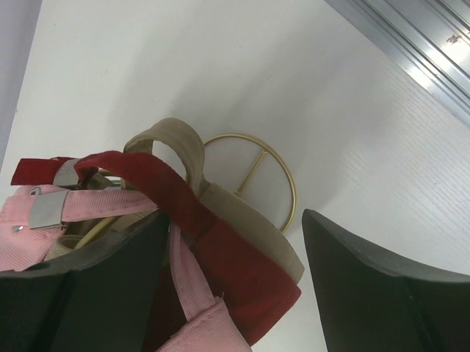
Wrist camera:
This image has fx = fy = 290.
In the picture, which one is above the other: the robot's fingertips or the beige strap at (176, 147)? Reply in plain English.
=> The beige strap at (176, 147) appears above the robot's fingertips in the picture.
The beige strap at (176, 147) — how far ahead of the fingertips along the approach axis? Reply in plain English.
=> Looking down the gripper's axis, the fingertips are behind the beige strap at (176, 147) by 2.0 cm.
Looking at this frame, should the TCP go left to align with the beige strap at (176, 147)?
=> yep
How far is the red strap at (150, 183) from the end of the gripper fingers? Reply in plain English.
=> The red strap at (150, 183) lies roughly 4.4 cm from the fingertips.
